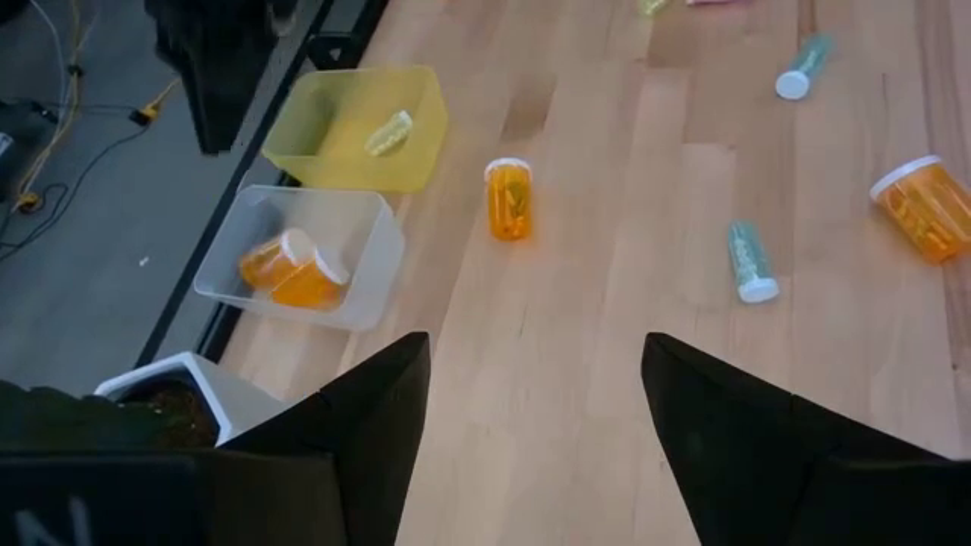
Which half of the photo would you search to find the white cap at (x=929, y=160), left or right? right
To grab the white cap at (x=929, y=160) from the side while staying clear of the small teal cylindrical bottle at (x=756, y=285), approach from its left or right side, camera's view? right
If you cropped rows off the top of the photo one at a time, which of the small teal cylindrical bottle at (x=756, y=285) or the orange bottle at (x=507, y=172) would disappear first? the orange bottle
